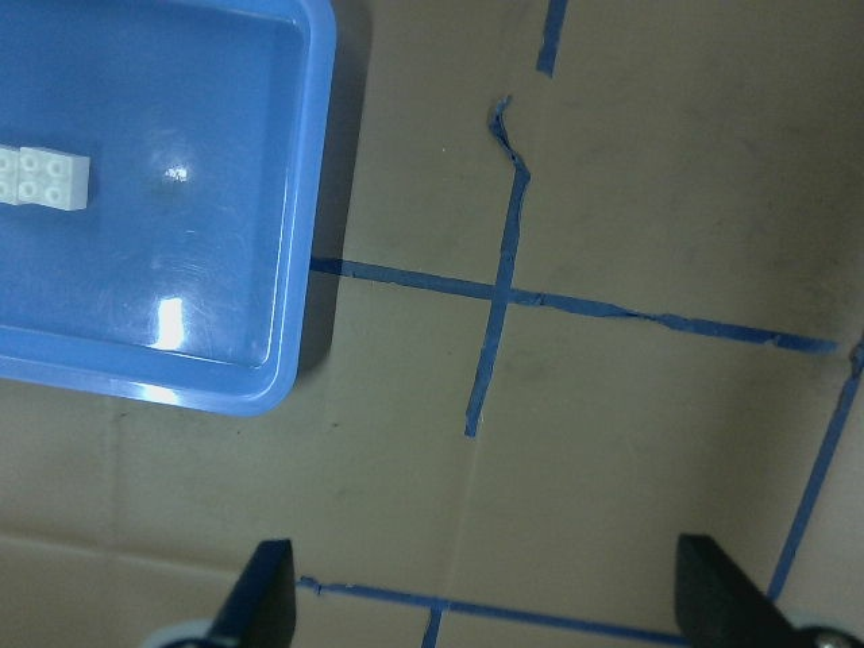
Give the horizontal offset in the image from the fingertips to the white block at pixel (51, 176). 24 cm left
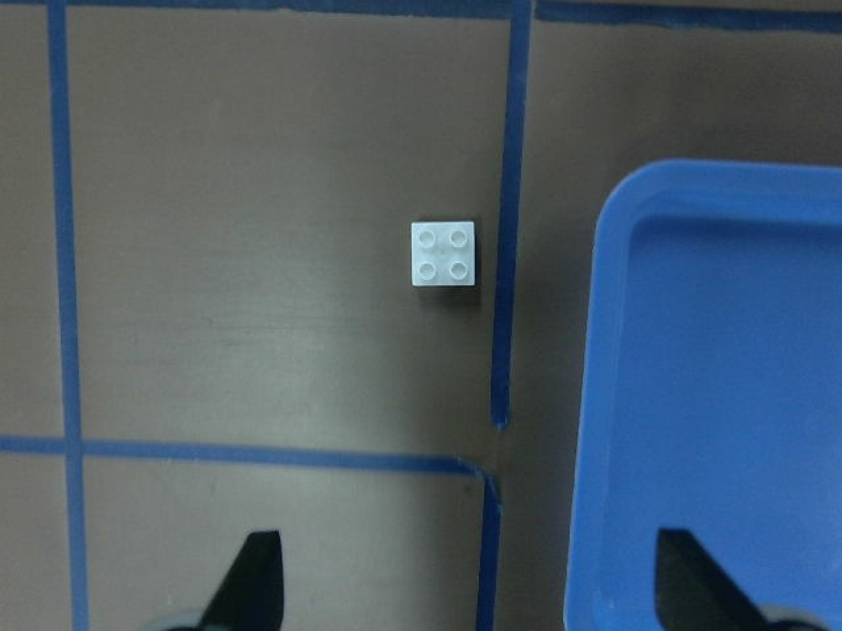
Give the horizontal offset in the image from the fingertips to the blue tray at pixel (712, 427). 15 cm right
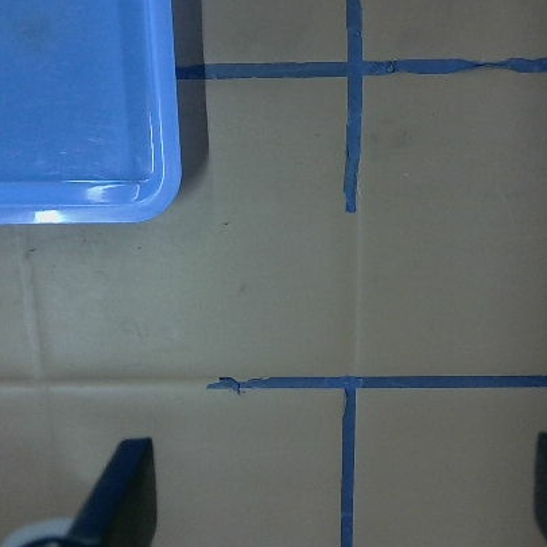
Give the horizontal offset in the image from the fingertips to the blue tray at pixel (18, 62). 20 cm left
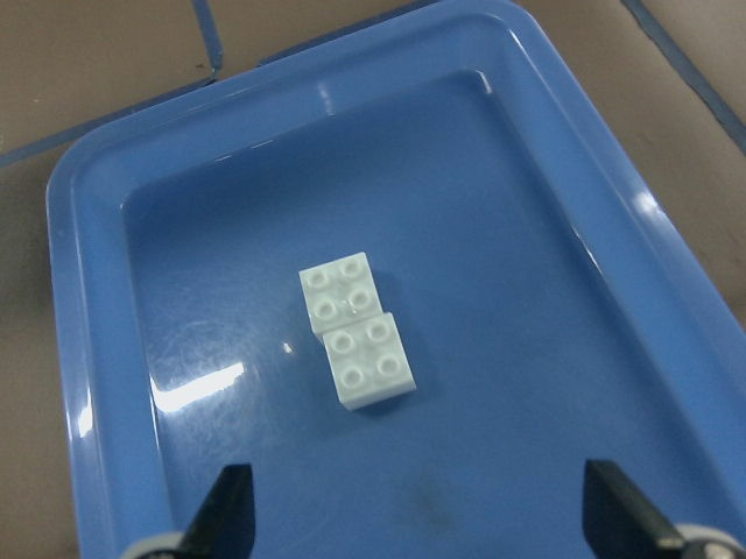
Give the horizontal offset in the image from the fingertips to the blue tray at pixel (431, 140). 2 cm right
